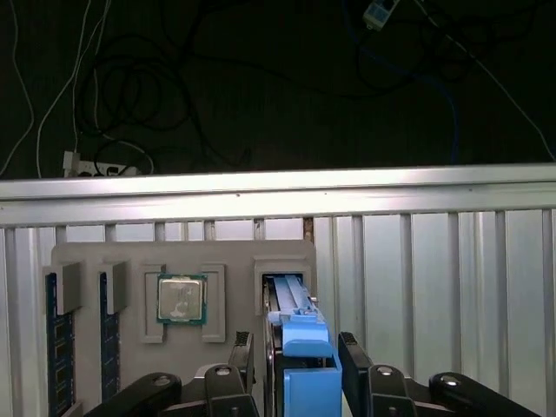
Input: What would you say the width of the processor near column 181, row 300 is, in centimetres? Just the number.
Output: 3.6
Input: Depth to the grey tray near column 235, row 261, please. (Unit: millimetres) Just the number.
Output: 269
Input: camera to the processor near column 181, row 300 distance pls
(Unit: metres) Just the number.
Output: 0.256
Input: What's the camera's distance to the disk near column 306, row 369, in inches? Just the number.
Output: 4.7
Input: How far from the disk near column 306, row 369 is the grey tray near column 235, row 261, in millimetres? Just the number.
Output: 157
